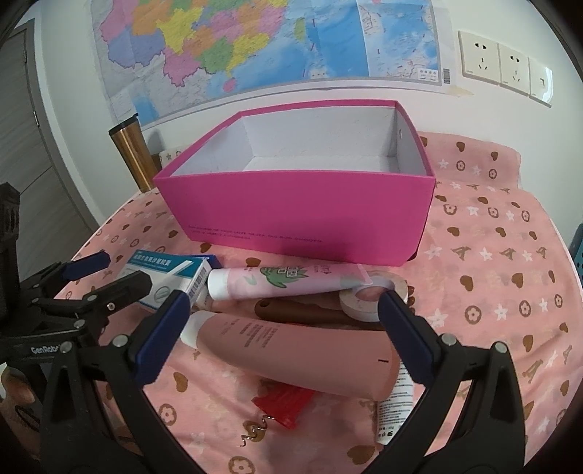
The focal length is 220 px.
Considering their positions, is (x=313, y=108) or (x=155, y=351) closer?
(x=155, y=351)

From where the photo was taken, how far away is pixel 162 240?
31.6 centimetres

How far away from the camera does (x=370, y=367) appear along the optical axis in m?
0.106

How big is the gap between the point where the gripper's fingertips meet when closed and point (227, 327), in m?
0.064

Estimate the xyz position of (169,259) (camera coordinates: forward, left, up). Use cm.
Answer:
(21.2, 11.8, -3.2)

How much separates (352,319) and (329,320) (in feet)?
0.062

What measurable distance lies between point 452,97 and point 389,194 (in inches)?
12.31

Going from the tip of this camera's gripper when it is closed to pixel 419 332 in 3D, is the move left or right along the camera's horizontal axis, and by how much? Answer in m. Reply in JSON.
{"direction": "right", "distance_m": 0.052}

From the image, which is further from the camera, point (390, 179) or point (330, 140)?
point (330, 140)

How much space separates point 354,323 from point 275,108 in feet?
1.172

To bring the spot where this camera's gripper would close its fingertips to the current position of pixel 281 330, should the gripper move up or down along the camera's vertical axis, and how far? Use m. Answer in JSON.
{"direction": "down", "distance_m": 0.035}

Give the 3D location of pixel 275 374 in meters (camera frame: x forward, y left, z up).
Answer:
(0.124, 0.005, -0.095)

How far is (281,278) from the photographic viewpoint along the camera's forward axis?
18.8 cm

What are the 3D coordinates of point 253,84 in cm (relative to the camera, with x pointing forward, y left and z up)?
(37.1, 5.8, 28.3)

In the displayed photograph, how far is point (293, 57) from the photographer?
313 millimetres

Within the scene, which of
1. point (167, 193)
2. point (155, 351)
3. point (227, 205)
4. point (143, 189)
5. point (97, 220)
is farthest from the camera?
point (97, 220)

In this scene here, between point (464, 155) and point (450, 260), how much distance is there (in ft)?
0.797

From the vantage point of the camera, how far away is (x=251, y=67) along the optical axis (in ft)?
1.139

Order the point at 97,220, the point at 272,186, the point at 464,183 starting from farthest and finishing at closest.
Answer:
the point at 97,220
the point at 464,183
the point at 272,186

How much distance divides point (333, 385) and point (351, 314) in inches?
2.46

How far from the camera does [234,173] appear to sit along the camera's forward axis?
0.610ft

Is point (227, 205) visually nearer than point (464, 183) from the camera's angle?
Yes

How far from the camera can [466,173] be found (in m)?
0.298

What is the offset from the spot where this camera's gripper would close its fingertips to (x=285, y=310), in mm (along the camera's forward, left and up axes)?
(50, -1, -32)

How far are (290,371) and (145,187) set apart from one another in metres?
0.548

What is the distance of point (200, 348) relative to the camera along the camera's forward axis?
6.00 inches

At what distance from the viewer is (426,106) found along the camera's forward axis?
288 mm
